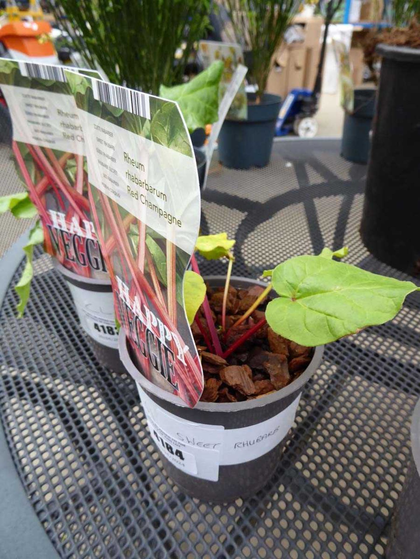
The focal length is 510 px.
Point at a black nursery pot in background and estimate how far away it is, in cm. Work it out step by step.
Pixel: (250, 134)
Endpoints: (230, 166), (275, 95)
Size in the image = sqrt((275 - 230)**2 + (166 - 95)**2) = 84 px
Actual size ~ 14.0 cm
Distance from the camera = focal length * actual size / size in the image = 510 * 14.0 / 84 = 85.0 cm
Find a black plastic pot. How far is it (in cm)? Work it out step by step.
Pixel: (219, 430)
Endpoints: (149, 417), (280, 442)
Size in the image = sqrt((280 - 149)**2 + (442 - 417)**2) = 133 px
Actual size ~ 10.8 cm
Distance from the camera = focal length * actual size / size in the image = 510 * 10.8 / 133 = 41.4 cm
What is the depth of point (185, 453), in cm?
41.9
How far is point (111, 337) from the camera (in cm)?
49.8
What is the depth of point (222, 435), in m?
0.41
